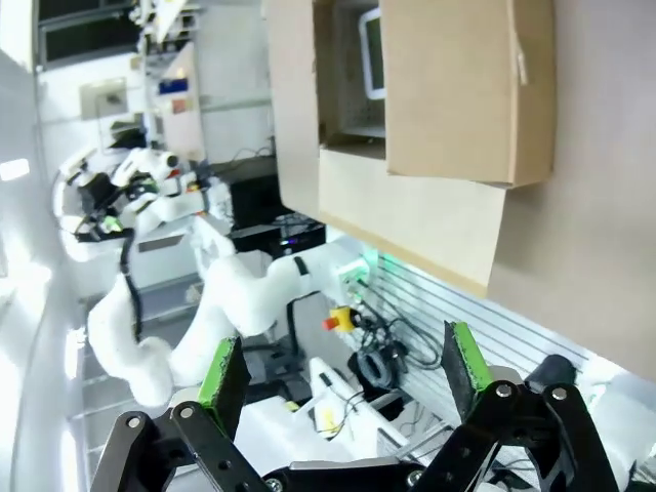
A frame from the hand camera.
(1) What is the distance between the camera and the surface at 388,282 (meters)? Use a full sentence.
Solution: Looking through the camera, the surface at 388,282 is about 0.938 m away.
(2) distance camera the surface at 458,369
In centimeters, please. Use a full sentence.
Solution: The surface at 458,369 lies at roughly 11.7 cm from the camera.
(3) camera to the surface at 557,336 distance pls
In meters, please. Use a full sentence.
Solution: The surface at 557,336 lies at roughly 0.566 m from the camera.
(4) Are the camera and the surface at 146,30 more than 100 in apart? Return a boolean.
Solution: True
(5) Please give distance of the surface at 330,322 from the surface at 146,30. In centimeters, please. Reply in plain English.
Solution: Straight-line distance, the surface at 330,322 to the surface at 146,30: 461.2 cm.
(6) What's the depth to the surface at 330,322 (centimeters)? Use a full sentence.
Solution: The surface at 330,322 is at a depth of 109.9 cm.
